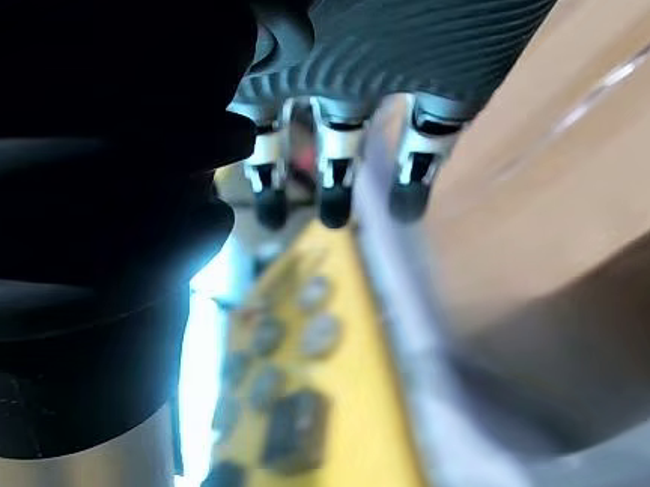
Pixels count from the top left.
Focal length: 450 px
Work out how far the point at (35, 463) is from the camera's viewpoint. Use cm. Somewhere near 6.5 cm.
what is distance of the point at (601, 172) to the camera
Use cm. I'd estimate 15.6 cm.
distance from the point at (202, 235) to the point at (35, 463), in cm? About 4.5 cm, straight-line.
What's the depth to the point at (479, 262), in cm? Roughly 18.3 cm.
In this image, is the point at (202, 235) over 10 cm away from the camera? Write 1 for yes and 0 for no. 0
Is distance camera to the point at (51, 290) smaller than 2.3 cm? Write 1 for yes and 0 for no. 0
